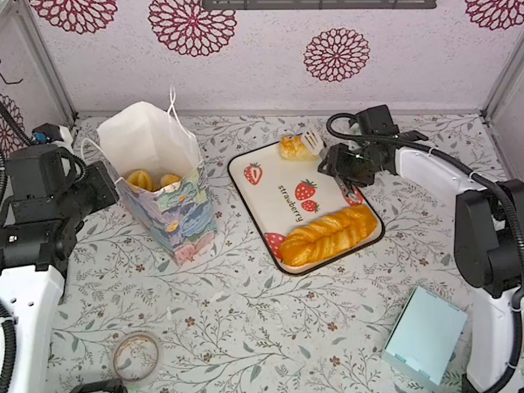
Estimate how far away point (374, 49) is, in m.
1.138
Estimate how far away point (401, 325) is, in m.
0.840
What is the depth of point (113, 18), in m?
1.055
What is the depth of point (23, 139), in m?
0.614
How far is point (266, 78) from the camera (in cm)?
119.2
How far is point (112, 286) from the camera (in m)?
0.924
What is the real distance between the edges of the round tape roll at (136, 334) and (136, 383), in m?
0.084
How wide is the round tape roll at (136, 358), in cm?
8.7
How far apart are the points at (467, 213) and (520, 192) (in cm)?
7.8
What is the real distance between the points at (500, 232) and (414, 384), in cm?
38.0
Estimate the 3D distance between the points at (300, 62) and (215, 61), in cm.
22.2
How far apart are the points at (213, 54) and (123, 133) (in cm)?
36.1
